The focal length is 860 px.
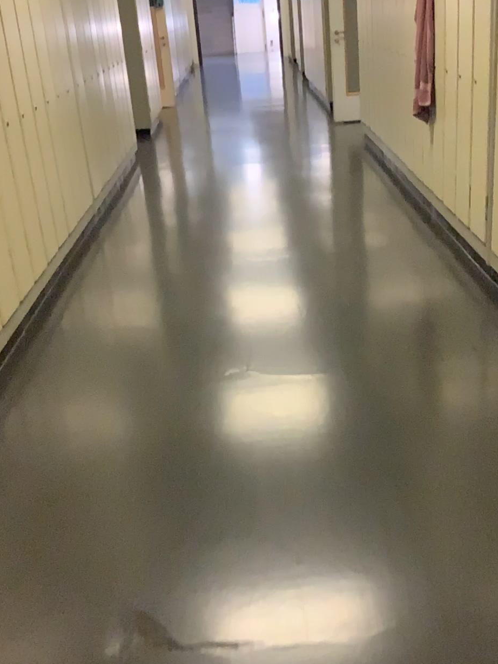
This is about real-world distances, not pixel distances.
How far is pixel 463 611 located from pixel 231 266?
3124 millimetres

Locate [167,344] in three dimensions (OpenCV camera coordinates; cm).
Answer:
(-37, 6, 396)

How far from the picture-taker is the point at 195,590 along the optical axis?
229 centimetres

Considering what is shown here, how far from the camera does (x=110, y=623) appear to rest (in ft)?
7.25

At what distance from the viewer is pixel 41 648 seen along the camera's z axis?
2.15m

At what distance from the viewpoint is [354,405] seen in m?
3.22

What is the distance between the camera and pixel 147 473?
2899 millimetres

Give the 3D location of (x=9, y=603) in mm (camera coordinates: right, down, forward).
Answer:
(-640, 727, 2330)

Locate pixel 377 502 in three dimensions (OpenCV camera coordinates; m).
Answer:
(0.39, 0.52, 2.61)

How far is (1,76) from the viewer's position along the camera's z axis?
414 cm

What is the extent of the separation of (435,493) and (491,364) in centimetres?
99

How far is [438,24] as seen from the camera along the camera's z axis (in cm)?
496

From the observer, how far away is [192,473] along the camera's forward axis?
2868 millimetres

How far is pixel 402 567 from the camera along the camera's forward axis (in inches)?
90.6
